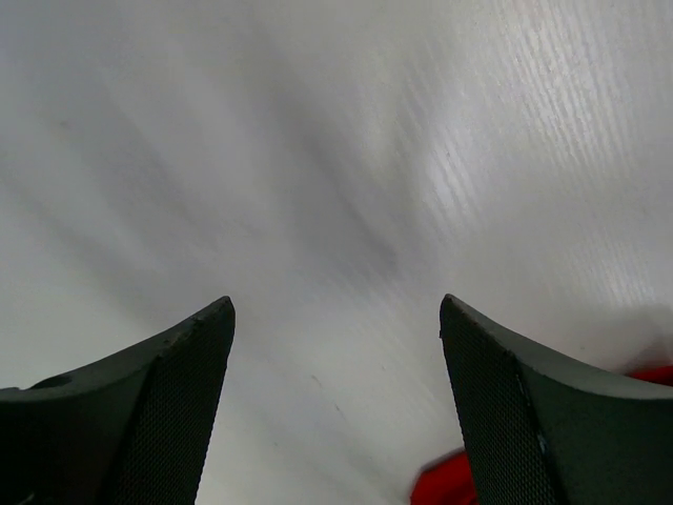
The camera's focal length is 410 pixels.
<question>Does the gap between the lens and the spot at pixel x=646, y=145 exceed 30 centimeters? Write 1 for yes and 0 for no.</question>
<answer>0</answer>
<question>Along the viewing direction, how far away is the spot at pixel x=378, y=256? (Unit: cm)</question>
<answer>17.7 centimeters.</answer>
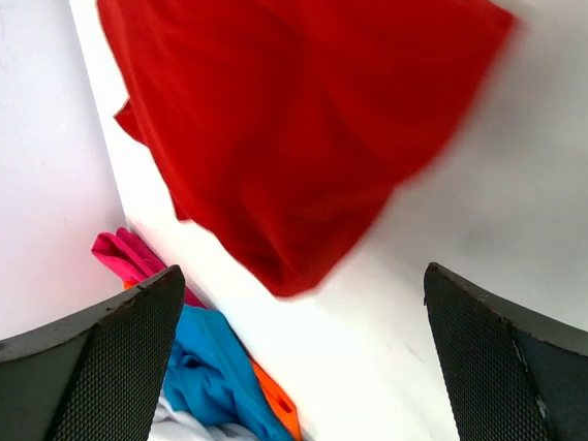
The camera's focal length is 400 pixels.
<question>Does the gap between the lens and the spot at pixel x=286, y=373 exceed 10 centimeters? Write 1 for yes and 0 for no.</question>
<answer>1</answer>
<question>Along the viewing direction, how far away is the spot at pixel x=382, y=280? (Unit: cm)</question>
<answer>19.1 centimeters.</answer>
